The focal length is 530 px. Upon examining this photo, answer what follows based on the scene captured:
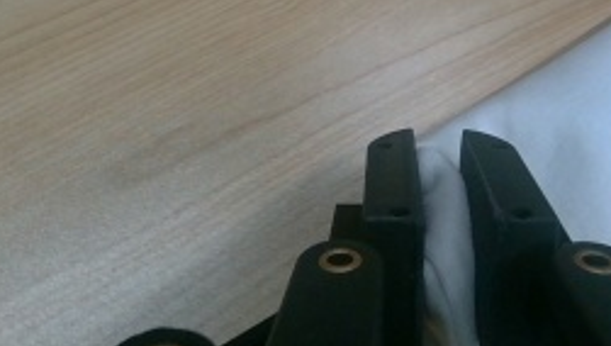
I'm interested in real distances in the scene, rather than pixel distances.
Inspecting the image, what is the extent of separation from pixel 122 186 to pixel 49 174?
0.049 ft

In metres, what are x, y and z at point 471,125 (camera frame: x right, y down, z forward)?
(0.038, -0.011, 0.116)

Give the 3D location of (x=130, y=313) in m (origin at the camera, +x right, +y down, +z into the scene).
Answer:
(-0.032, 0.026, 0.107)

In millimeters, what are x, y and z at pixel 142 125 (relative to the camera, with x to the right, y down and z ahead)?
(-36, -11, 124)

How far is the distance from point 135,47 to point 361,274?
9.3cm

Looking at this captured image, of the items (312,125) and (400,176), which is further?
(312,125)

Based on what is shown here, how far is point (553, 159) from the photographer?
0.100m

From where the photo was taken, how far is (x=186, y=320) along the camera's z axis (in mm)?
107

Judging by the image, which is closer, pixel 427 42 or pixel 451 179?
pixel 451 179

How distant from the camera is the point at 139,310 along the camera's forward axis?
10.8 cm

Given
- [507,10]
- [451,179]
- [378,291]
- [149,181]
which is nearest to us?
[378,291]

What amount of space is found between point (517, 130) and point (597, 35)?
65 millimetres

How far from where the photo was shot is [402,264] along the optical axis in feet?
0.240

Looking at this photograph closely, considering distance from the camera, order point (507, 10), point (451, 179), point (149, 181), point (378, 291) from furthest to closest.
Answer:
point (507, 10) → point (149, 181) → point (451, 179) → point (378, 291)

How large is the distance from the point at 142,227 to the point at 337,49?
0.207 ft

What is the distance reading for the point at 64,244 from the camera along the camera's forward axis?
112mm

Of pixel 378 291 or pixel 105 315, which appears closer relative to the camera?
pixel 378 291

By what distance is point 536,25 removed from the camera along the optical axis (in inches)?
5.64

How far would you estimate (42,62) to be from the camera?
130mm

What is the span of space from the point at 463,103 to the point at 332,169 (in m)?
0.038

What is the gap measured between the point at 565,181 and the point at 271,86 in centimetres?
7.1

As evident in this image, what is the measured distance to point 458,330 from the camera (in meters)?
0.080

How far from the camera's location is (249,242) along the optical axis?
0.373ft
